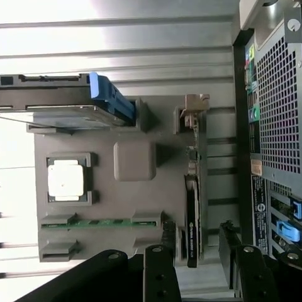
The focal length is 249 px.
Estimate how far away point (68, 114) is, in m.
0.189
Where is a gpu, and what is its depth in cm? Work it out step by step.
Location: (192, 217)
Endpoints: (191, 174), (194, 267)
Span in the image = √((194 - 191)² + (267 - 174)²) = 93 px
Actual span ≈ 9.5 cm
Distance = focal length × actual span / span in the image = 249 × 9.5 / 93 = 25.4 cm
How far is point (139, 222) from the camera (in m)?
0.297
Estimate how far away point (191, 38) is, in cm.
32.1
